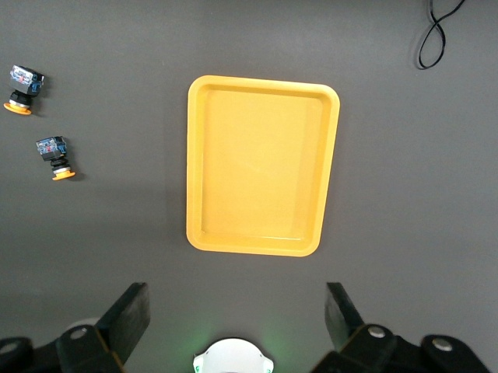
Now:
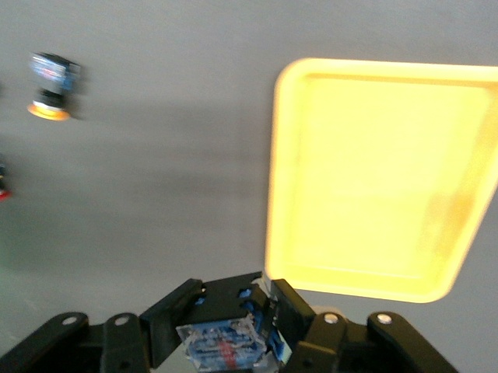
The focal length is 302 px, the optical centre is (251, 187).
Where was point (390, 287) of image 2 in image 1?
[279, 248]
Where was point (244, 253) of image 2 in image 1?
[169, 227]
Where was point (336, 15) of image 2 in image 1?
[224, 52]
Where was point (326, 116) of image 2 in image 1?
[222, 117]
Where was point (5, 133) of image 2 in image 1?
out of view
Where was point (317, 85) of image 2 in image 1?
[215, 95]
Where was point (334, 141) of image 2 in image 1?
[229, 134]
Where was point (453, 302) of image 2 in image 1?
[327, 261]
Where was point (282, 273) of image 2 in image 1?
[198, 241]
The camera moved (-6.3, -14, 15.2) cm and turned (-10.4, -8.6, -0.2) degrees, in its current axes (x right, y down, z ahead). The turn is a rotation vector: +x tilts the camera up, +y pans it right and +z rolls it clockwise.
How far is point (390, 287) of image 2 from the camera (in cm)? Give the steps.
In image 1: (279, 248)
Lens distortion: small
Without the rotation = (279, 248) rotated by (10.4, 8.6, 0.2) degrees = (325, 193)
Parallax in y = 193 - 287 = -94 px
Pixels from centre = 193 - 187 = 6 px
Depth = (focal length · move down - pixels from centre · move ahead) / parallax = (302 · (-14) - 6 · 15.2) / (-94) = (-4228 - 91.2) / (-94) = -4319.2 / (-94) = 45.9 cm
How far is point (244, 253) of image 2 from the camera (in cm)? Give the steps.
In image 1: (169, 227)
Lens distortion: small
Without the rotation = (169, 227) rotated by (10.4, 8.6, 0.2) degrees = (217, 171)
Parallax in y = 171 - 253 = -82 px
Pixels from centre = 171 - 187 = -16 px
Depth = (focal length · move down - pixels from centre · move ahead) / parallax = (302 · (-14) - (-16) · 15.2) / (-82) = (-4228 - (-243.2)) / (-82) = -3984.8 / (-82) = 48.6 cm
